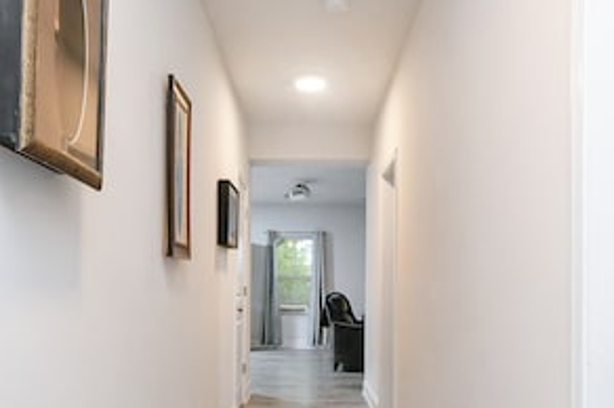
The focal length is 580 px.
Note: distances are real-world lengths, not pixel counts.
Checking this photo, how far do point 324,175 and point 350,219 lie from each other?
2594mm

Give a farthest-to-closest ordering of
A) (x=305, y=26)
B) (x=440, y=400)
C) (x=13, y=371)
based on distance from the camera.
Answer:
1. (x=305, y=26)
2. (x=440, y=400)
3. (x=13, y=371)

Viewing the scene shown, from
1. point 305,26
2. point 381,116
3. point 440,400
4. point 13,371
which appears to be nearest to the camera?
point 13,371

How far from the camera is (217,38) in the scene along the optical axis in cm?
363

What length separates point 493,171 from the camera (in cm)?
183

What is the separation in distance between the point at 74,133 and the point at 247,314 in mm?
3835

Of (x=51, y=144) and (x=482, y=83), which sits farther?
(x=482, y=83)

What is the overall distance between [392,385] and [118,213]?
3.02 meters

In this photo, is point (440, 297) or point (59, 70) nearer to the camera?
point (59, 70)

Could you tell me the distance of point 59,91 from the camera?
3.90ft

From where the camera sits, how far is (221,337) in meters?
3.70

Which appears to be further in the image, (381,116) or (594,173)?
(381,116)

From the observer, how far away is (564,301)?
1250 mm

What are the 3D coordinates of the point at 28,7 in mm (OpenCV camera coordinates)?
(-468, -321, 1051)

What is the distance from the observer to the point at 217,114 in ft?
12.1

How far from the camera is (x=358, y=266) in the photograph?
997cm

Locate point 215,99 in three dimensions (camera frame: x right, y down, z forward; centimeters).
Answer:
(-54, -59, 360)

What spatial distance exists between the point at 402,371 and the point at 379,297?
119 centimetres

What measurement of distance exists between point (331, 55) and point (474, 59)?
1.83 m

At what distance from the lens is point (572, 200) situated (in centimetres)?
122

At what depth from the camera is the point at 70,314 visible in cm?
136

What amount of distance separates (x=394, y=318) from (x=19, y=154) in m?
3.17

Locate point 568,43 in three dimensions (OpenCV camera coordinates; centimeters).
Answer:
(57, -34, 132)
